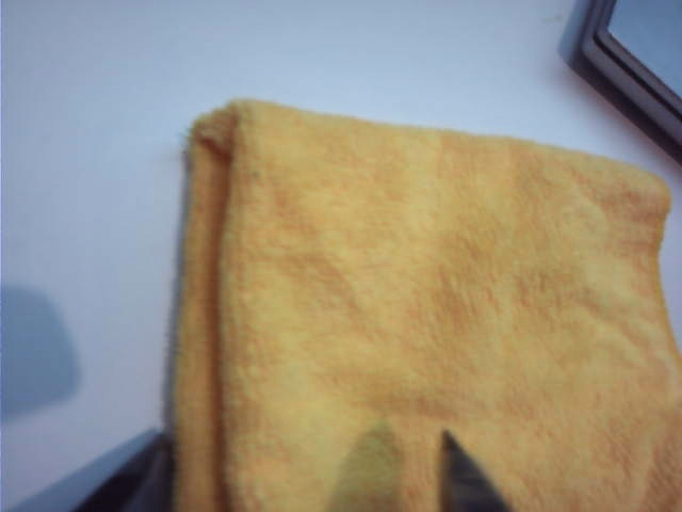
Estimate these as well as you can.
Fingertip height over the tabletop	25 mm
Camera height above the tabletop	121 mm
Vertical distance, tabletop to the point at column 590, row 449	18 mm
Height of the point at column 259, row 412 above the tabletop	21 mm
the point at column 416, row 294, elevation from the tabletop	16 mm
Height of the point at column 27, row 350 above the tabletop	0 mm
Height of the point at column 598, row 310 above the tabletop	18 mm
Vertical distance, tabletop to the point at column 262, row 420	21 mm
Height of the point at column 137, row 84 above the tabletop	0 mm
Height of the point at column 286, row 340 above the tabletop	19 mm
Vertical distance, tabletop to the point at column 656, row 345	19 mm
